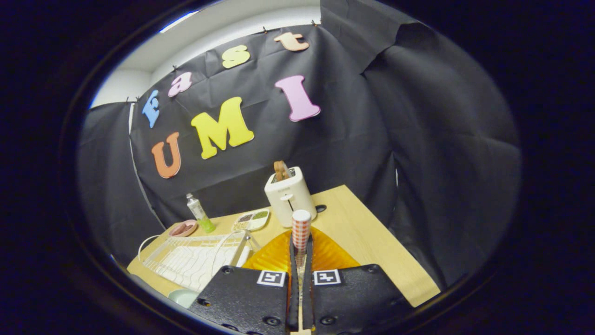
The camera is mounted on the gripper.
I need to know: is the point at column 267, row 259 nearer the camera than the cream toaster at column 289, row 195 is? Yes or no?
yes
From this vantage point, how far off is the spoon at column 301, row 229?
0.098 m
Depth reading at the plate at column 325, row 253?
0.091 m
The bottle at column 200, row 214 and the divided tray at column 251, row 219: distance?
0.236 m
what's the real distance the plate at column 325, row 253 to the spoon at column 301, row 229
0.028 m
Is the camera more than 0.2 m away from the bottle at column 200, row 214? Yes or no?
yes
